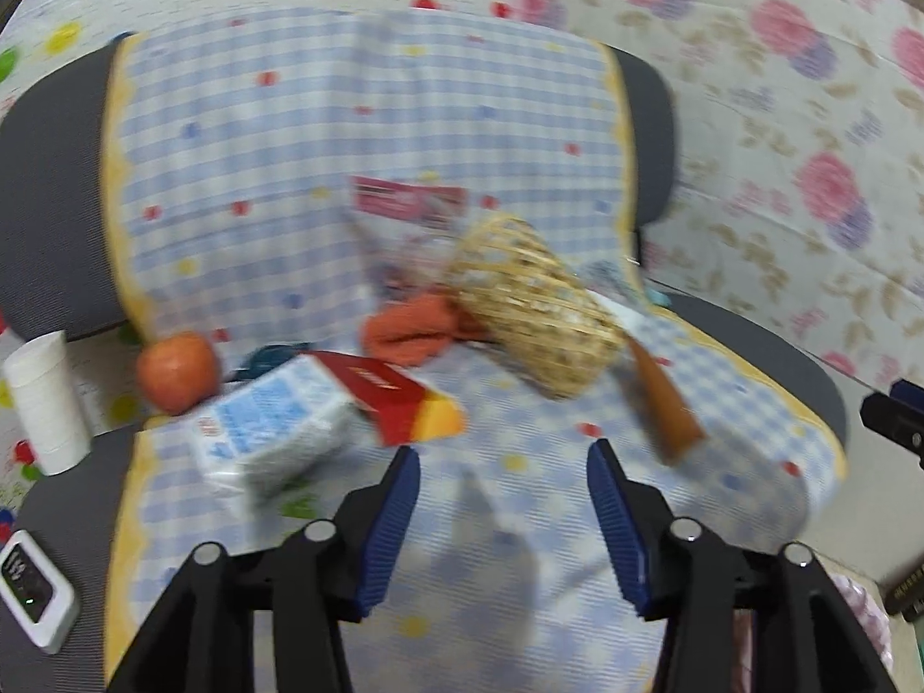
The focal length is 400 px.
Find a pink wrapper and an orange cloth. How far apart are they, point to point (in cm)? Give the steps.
Pink wrapper: at (407, 199), depth ≈ 27.3 cm
Orange cloth: at (407, 332), depth ≈ 33.6 cm
Difference in the image plane ≈ 9.6 cm
Depth difference = 33.6 - 27.3 = 6.3 cm
Distance = sqrt(difference in the image plane^2 + depth difference^2) = sqrt(9.6^2 + 6.3^2) = 11.5 cm
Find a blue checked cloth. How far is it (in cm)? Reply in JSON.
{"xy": [504, 575], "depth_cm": 17.4}
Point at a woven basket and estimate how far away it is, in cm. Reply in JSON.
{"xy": [536, 309], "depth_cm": 27.3}
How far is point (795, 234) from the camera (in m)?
0.491
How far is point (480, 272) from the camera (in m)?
0.286
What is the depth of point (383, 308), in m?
0.374
